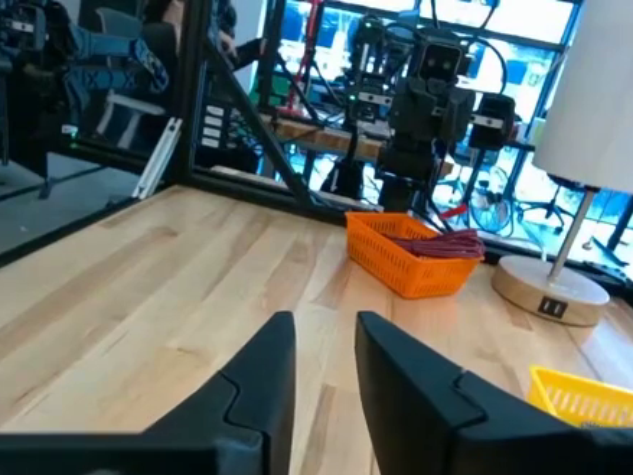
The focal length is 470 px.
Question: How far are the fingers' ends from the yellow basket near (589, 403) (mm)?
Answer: 325

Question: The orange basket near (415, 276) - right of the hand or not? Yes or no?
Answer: yes

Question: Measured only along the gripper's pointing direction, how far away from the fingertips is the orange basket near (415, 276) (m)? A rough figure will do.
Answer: 0.40

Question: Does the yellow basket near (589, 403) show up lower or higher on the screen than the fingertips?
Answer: lower

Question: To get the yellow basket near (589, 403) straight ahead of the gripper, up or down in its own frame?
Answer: down

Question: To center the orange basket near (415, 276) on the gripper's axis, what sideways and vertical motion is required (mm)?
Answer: 131 to the right; 149 down

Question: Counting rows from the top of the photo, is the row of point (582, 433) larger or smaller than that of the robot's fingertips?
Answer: larger

